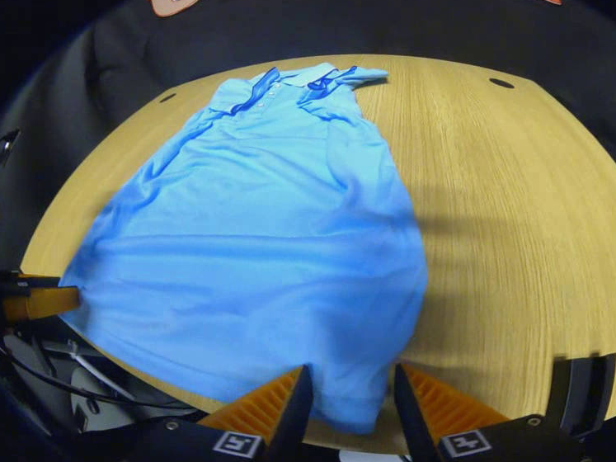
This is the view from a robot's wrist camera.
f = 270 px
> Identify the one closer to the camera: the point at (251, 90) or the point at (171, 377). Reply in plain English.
The point at (171, 377) is nearer.
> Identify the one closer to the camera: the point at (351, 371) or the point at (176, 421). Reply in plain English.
The point at (176, 421) is nearer.
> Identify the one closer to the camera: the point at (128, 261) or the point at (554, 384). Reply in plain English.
The point at (554, 384) is nearer.
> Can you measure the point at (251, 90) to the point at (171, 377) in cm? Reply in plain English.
I get 44.3 cm.
